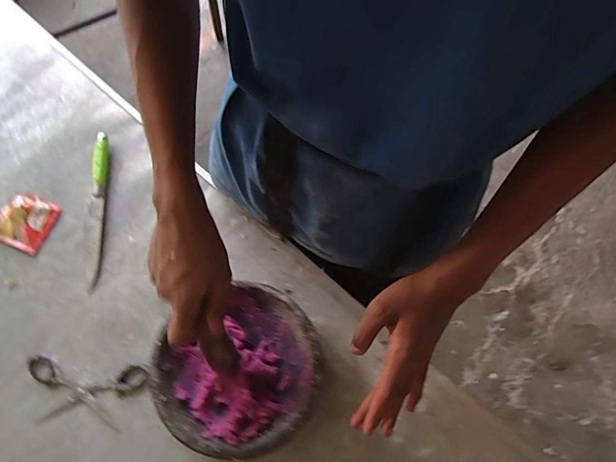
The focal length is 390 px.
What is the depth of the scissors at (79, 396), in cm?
51.4
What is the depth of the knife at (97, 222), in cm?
58.8
